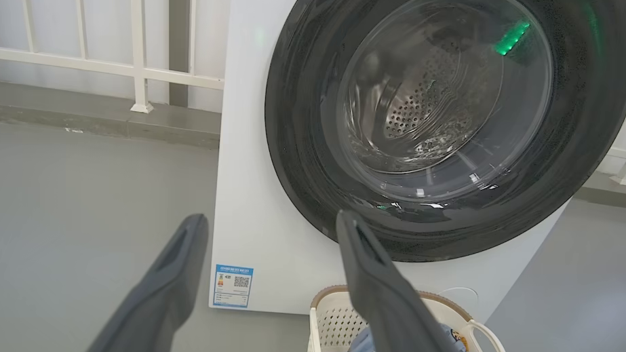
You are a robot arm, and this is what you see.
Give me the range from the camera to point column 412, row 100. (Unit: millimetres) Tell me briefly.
Roughly 486 mm from the viewpoint.
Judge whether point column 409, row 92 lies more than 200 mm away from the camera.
Yes
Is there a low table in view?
No
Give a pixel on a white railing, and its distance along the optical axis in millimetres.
column 52, row 55, 1001 mm
